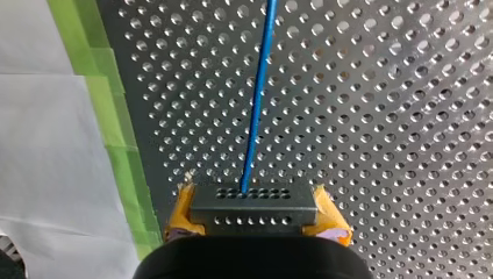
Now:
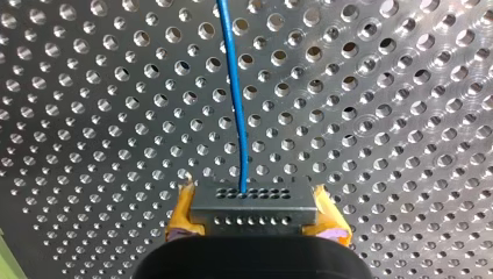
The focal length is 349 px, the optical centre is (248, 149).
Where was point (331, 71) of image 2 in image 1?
[422, 166]
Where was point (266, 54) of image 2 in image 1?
[380, 153]
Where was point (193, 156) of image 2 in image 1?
hidden
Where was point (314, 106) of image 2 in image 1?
[407, 185]
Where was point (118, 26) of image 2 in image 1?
[286, 130]
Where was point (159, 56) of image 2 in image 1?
[308, 148]
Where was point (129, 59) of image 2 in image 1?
[288, 149]
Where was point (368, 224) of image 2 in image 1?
[434, 264]
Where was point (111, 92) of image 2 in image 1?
[270, 165]
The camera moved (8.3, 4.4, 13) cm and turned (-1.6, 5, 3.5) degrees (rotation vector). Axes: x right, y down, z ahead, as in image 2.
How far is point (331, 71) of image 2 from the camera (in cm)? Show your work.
Match in image 1: (422, 166)
Lens distortion: small
With the camera's turn undone = (422, 166) rotated by (1.6, -5, -3.5) degrees = (386, 146)
Disparity in y = 146 - 71 = 75 px
Pixels from centre = 146 - 149 = -3 px
Depth = (focal length * move down - pixels from centre * move ahead) / disparity = (349 * 4.4 - (-3) * 13) / 75 = (1535.6 - (-39)) / 75 = 1574.6 / 75 = 21.0 cm
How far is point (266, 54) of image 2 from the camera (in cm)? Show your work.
Match in image 1: (380, 153)
Lens distortion: small
With the camera's turn undone = (380, 153) rotated by (1.6, -5, -3.5) degrees = (346, 136)
Disparity in y = 136 - 54 = 82 px
Pixels from centre = 136 - 149 = -13 px
Depth = (focal length * move down - pixels from centre * move ahead) / disparity = (349 * 4.4 - (-13) * 13) / 82 = (1535.6 - (-169)) / 82 = 1704.6 / 82 = 20.8 cm
